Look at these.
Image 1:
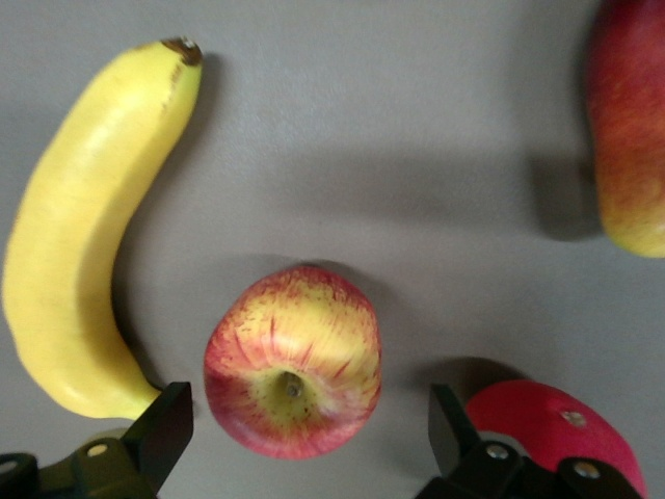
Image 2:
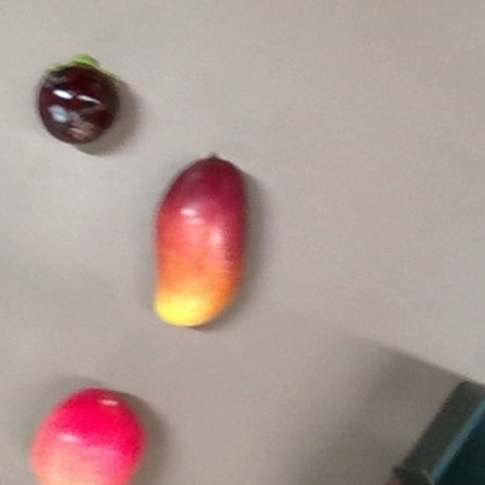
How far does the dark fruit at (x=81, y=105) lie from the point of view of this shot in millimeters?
476
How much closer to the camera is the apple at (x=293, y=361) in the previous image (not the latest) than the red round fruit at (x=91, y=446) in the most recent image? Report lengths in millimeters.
306
